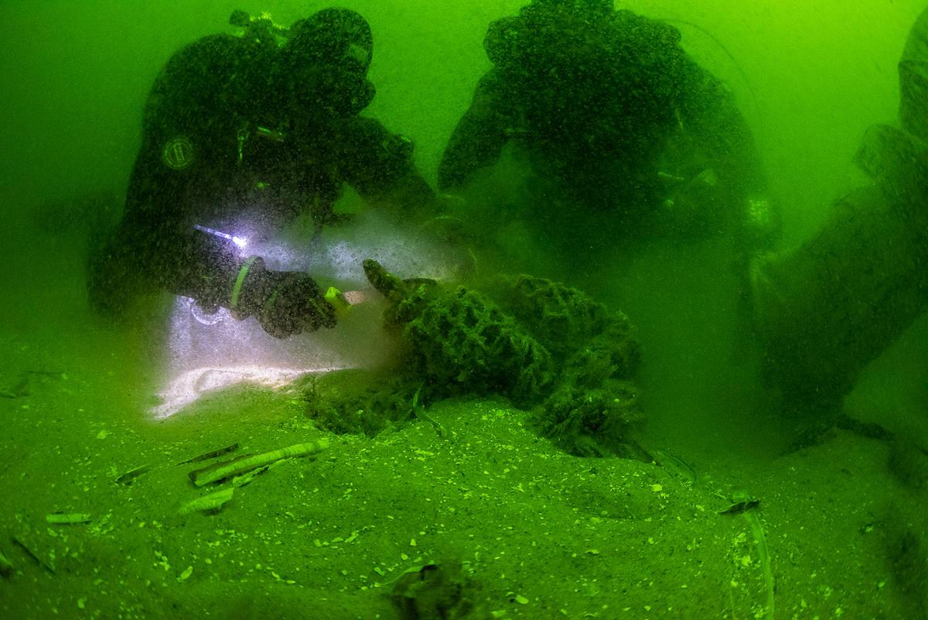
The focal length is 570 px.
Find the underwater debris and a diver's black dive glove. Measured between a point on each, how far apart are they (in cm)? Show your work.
Underwater debris: pixel (501, 360), depth ≈ 120.0 cm
Diver's black dive glove: pixel (280, 299), depth ≈ 137.1 cm
Difference in the image plane ≈ 53.9 cm
Depth difference = 137.1 − 120.0 = 17.1 cm
Straight-line distance = √(difference in the image plane² + depth difference²) = √(53.9² + 17.1²) = 56.5 cm
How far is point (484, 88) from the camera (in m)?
1.36
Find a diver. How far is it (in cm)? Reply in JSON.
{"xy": [252, 170], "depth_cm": 141.2}
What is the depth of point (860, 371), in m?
1.21
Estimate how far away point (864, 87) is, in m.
1.27
